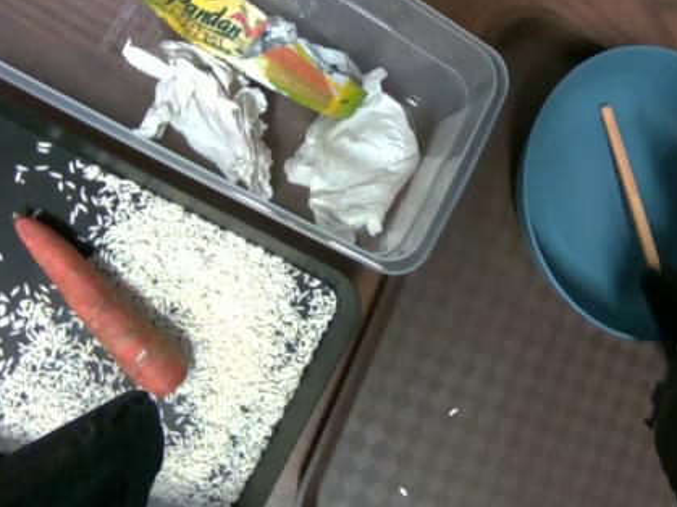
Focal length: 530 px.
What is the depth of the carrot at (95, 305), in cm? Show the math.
Physical size: about 12.8 cm
Edge pixels: (15, 224), (177, 387)
Apparent size = sqrt((177 - 15)^2 + (387 - 224)^2) = 230 px
Distance = focal length * physical size / apparent size = 530 * 12.8 / 230 = 29.5 cm
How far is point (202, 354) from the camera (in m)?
0.32
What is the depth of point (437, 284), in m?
0.36
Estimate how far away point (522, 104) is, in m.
0.39
